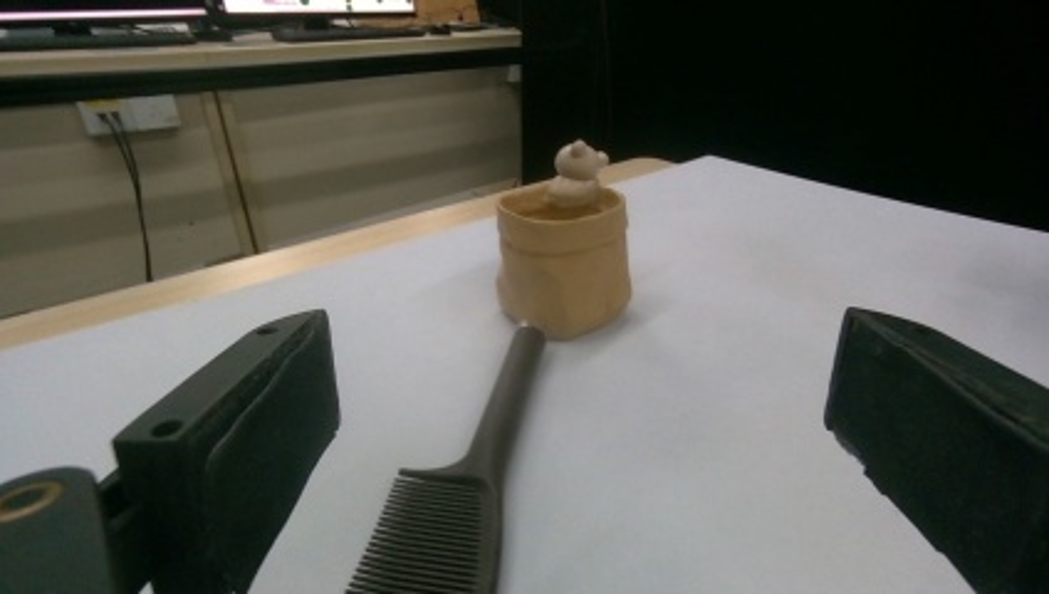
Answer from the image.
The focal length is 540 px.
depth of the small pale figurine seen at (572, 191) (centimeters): 32.8
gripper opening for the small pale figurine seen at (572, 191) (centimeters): 2.6
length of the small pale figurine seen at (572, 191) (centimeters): 4.0
